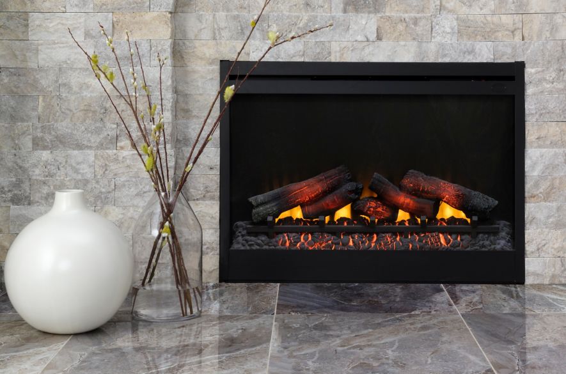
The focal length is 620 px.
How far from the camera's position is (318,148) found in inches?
106

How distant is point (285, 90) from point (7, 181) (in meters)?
1.21

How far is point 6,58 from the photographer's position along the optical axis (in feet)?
8.27

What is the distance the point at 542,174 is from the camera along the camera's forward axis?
8.64 feet

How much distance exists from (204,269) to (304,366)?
1.01 metres

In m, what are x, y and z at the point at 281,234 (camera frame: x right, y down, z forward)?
(-0.01, 0.21, 2.69)

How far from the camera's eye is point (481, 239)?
2.67 m

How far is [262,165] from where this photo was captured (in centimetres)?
269

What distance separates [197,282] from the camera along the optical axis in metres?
2.23

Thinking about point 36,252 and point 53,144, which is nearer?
point 36,252

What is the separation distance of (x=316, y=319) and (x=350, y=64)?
110cm

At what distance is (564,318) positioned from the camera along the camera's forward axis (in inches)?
85.9

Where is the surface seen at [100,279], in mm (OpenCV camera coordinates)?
(-574, 289, 1944)

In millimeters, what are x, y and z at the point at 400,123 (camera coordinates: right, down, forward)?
(507, -274, 2680)

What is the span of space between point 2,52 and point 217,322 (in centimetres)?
142

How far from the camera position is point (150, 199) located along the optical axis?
220cm

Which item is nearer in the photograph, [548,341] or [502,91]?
[548,341]

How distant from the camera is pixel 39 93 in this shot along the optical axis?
2.53 metres

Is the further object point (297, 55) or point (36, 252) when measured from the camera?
point (297, 55)

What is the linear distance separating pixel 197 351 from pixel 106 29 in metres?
1.39

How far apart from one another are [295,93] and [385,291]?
0.91 metres
